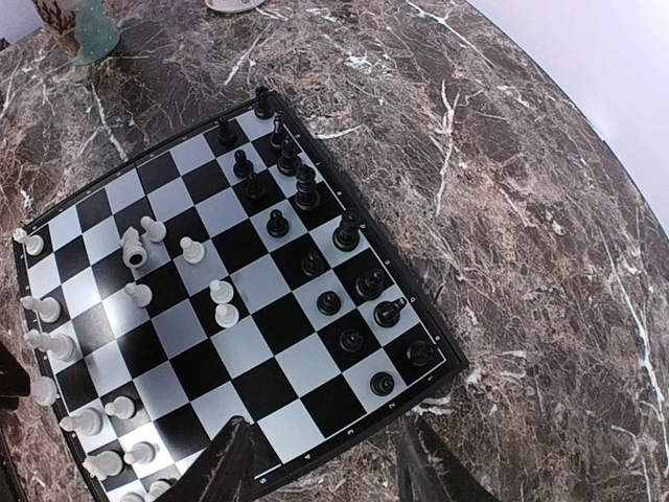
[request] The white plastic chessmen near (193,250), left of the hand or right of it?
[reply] left
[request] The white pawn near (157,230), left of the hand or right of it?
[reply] left
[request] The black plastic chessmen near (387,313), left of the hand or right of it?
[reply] right
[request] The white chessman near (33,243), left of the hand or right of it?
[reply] left
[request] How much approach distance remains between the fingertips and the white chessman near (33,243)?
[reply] approx. 148 mm
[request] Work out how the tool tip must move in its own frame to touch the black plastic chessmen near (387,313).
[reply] 38 mm to the right, 42 mm down and 119 mm forward
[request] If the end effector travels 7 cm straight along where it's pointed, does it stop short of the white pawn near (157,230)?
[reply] yes
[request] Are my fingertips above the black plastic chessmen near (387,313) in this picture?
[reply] no
